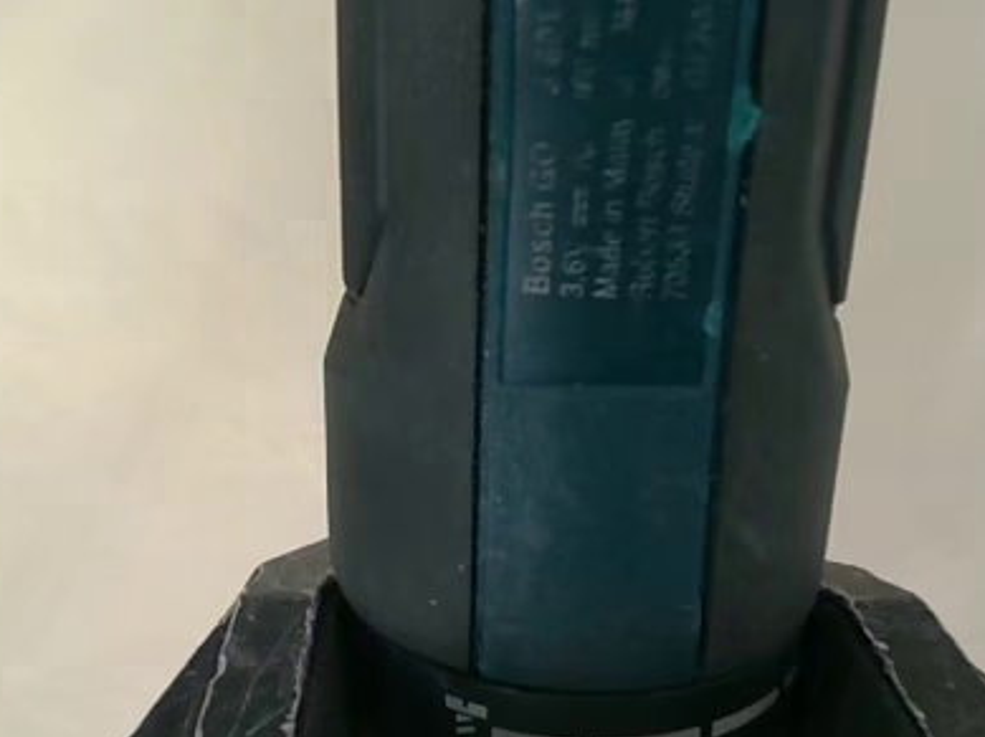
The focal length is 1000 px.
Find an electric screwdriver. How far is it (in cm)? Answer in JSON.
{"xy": [608, 56], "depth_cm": 5.6}
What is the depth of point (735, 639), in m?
0.067
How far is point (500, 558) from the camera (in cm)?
6.4
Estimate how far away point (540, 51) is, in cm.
5.6
